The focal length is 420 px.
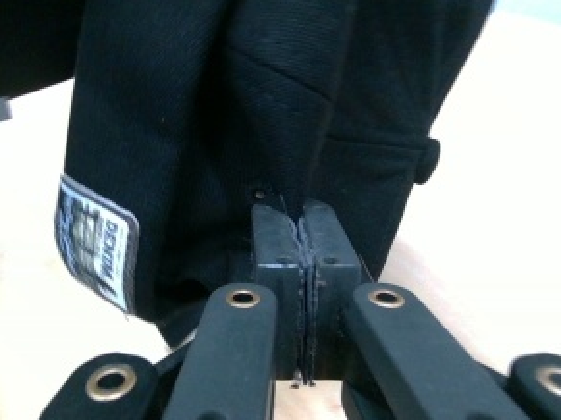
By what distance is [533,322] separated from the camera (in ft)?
0.709

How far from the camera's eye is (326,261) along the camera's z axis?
0.267 ft

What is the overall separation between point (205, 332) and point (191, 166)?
58mm

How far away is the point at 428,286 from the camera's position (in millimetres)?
232

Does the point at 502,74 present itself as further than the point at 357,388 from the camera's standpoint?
Yes

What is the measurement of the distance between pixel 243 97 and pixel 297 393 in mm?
147

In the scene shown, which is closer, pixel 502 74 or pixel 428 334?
pixel 428 334

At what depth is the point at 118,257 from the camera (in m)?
0.107

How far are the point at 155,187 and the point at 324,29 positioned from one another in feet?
0.168

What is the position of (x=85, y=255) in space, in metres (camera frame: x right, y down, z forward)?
(-0.056, 0.013, 0.117)

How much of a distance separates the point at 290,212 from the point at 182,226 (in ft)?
0.107

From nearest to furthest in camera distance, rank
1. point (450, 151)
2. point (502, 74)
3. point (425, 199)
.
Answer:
1. point (425, 199)
2. point (450, 151)
3. point (502, 74)

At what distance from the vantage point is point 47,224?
272 millimetres

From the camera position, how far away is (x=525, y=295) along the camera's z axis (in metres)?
0.227

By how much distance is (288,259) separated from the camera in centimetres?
8.2

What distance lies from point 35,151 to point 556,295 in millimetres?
375

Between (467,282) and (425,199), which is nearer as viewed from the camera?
(467,282)

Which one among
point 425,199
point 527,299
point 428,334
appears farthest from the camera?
point 425,199

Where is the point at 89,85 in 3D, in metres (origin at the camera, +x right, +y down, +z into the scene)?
(-0.047, -0.031, 0.100)

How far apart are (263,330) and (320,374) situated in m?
0.028

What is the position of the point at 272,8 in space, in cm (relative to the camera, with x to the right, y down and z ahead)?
(-0.2, -4.2, 8.7)

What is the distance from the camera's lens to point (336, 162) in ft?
0.436

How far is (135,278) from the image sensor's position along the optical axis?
0.352 feet
